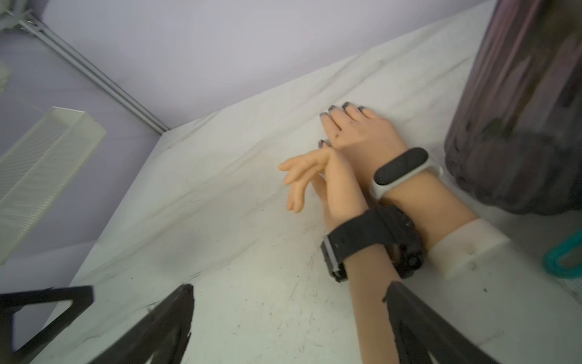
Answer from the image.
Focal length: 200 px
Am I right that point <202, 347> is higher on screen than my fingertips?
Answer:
no
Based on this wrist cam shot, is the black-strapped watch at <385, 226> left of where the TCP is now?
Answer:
no
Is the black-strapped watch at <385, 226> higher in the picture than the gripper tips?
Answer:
yes
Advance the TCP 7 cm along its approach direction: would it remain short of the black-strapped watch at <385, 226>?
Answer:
no
